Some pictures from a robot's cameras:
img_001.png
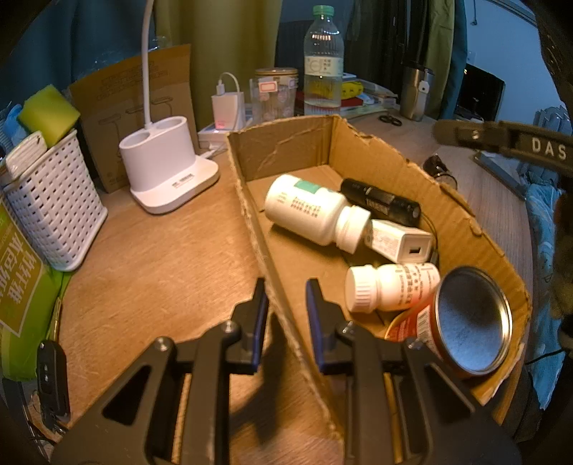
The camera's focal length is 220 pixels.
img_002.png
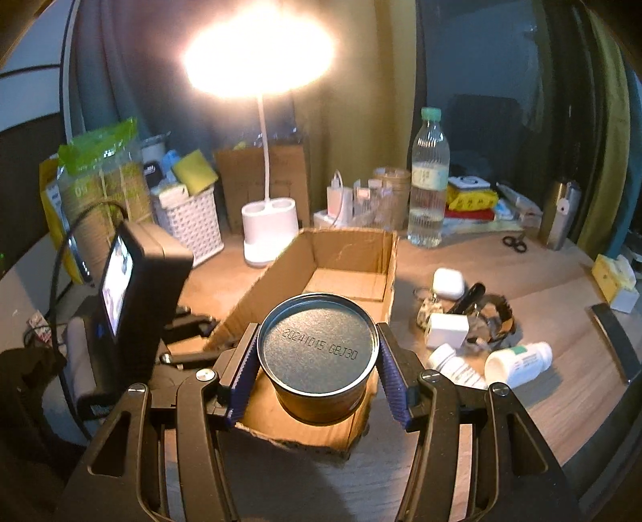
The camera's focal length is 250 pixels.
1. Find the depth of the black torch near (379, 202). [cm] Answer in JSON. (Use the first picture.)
{"value_cm": 16.2}
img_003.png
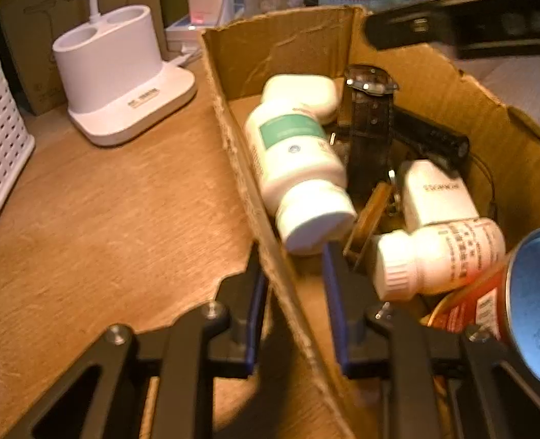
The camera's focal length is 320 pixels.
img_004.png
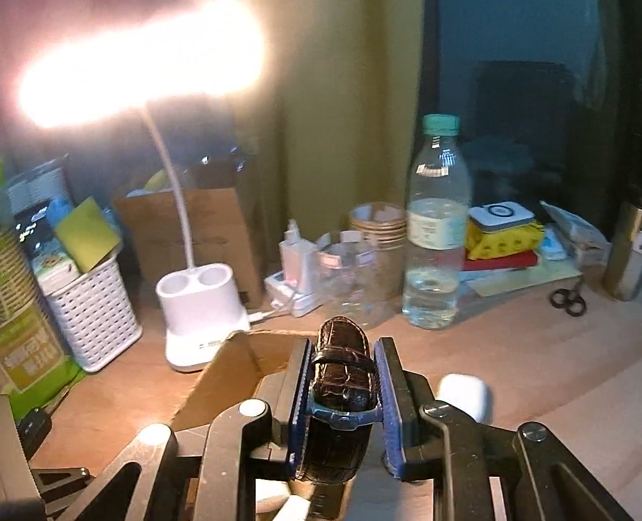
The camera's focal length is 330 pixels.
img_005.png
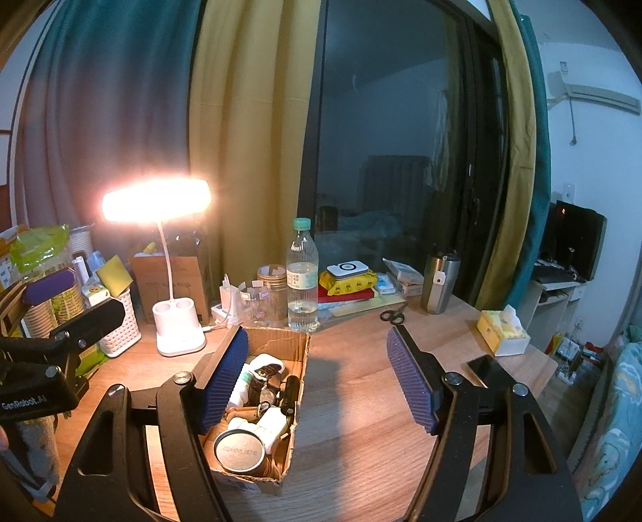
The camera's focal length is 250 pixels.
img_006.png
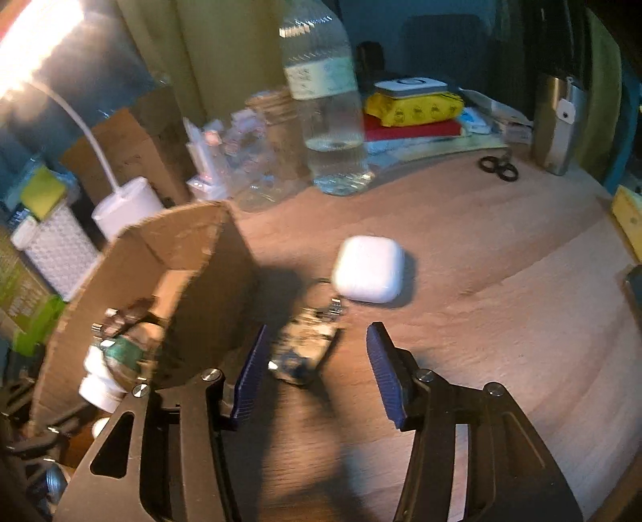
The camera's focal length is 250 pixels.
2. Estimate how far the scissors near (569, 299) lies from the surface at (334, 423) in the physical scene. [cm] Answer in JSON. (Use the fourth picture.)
{"value_cm": 43.9}
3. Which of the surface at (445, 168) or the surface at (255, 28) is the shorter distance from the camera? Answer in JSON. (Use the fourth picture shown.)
{"value": "surface at (445, 168)"}
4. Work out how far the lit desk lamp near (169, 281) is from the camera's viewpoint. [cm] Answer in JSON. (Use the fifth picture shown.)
{"value_cm": 42.1}
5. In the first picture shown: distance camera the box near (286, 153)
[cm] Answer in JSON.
{"value_cm": 23.5}
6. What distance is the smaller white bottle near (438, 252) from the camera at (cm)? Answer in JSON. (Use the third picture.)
{"value_cm": 11.5}
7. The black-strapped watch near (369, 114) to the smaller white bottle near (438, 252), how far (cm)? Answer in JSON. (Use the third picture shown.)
{"value_cm": 6.8}
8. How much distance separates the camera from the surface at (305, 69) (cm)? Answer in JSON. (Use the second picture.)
{"value_cm": 22.0}
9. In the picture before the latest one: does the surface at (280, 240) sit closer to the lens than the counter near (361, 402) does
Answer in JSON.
{"value": false}
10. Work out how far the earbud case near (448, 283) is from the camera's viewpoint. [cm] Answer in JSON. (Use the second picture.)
{"value_cm": 29.4}
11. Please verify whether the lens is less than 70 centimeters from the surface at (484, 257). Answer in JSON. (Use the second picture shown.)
{"value": true}
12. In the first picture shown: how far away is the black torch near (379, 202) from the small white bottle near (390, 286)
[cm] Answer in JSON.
{"value_cm": 7.3}
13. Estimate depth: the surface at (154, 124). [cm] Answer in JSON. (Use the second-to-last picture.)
{"value_cm": 38.6}
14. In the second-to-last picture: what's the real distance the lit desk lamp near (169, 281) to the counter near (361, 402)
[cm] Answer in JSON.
{"value_cm": 40.9}
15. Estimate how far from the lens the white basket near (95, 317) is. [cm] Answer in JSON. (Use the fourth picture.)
{"value_cm": 29.8}
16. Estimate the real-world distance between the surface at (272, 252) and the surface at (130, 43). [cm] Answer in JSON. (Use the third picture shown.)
{"value_cm": 21.2}
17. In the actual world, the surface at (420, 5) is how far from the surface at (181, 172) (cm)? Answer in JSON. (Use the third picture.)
{"value_cm": 16.2}
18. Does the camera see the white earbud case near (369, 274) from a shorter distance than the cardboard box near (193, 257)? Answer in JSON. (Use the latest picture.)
{"value": true}
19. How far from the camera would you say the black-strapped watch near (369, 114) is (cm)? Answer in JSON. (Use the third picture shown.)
{"value_cm": 13.1}
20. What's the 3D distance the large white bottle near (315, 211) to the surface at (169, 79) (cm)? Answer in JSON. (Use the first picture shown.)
{"value_cm": 24.7}
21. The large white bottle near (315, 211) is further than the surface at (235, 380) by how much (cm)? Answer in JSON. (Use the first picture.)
{"value_cm": 4.2}
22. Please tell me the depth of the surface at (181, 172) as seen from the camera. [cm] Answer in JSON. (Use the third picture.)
{"value_cm": 19.1}
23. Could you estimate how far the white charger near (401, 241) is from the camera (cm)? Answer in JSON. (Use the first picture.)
{"value_cm": 13.0}
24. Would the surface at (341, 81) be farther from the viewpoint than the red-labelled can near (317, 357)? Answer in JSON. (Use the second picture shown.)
{"value": true}
